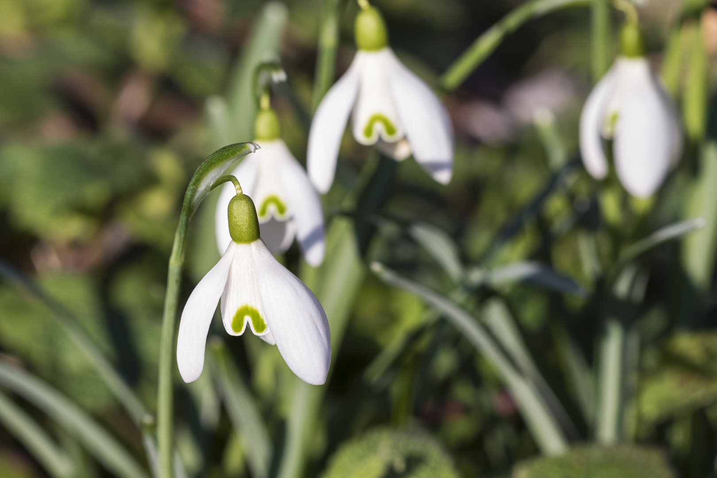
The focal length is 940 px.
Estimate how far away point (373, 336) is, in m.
0.274
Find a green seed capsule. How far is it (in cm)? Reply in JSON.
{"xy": [243, 220], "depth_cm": 13.5}
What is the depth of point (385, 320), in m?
0.285
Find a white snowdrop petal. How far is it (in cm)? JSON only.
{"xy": [294, 318], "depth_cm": 13.4}
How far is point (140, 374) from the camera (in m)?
0.230
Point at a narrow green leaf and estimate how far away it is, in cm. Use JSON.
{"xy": [496, 358], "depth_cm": 19.3}
